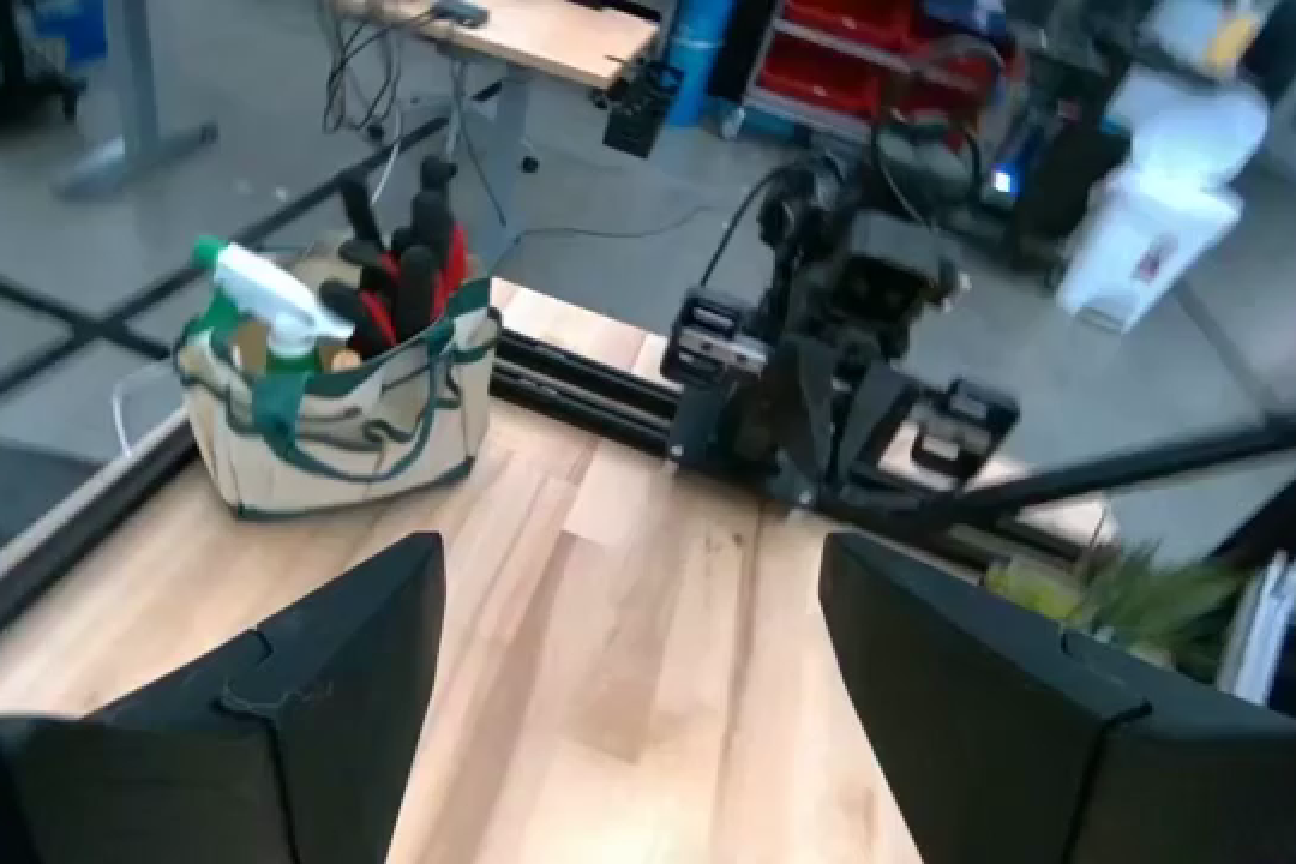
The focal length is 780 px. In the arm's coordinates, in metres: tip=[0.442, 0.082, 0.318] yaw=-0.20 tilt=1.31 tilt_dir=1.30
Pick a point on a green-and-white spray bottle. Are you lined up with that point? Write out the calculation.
Green-and-white spray bottle: at (262, 289)
Spot straight below the gripper: below the picture
Gap right in the picture: about -0.150 m
Gap up in the picture: about 0.318 m
Picture right, in the arm's axes = (cos(yaw), sin(yaw)) = (cos(-0.20), sin(-0.20)) = (0.980, -0.199)
Picture up, in the arm's axes = (-sin(yaw), cos(yaw)) = (0.199, 0.980)
Move = gap right * picture right + gap up * picture up = -0.150 * (0.980, -0.199) + 0.318 * (0.199, 0.980) = (-0.084, 0.341) m
Goal = tip + move = (0.442, 0.082) + (-0.084, 0.341) = (0.358, 0.423) m
Length of the move = sqrt((-0.084)^2 + 0.341^2) = 0.351 m
Lined up (within 0.02 m)? 0.351 >= 0.02, so no
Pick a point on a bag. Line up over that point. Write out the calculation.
Bag: at (315, 440)
Spot straight below the gripper: below the picture
Gap right in the picture: about -0.106 m
Gap up in the picture: about 0.274 m
Picture right, in the arm's axes = (cos(yaw), sin(yaw)) = (cos(-0.20), sin(-0.20)) = (0.980, -0.199)
Picture up, in the arm's axes = (-sin(yaw), cos(yaw)) = (0.199, 0.980)
Move = gap right * picture right + gap up * picture up = -0.106 * (0.980, -0.199) + 0.274 * (0.199, 0.980) = (-0.049, 0.290) m
Goal = tip + move = (0.442, 0.082) + (-0.049, 0.290) = (0.393, 0.372) m
Length of the move = sqrt((-0.049)^2 + 0.290^2) = 0.294 m
Lined up before moving (within 0.02 m)? 0.294 >= 0.02, so no
